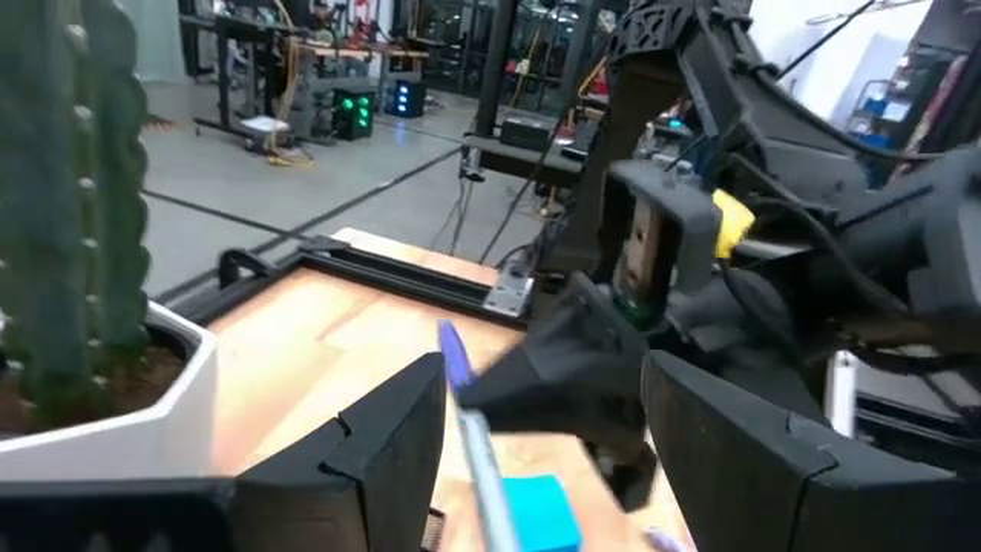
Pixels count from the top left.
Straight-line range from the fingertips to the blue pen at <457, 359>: 0.133 m.
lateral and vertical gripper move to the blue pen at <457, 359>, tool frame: Left: 0.028 m, down: 0.061 m.
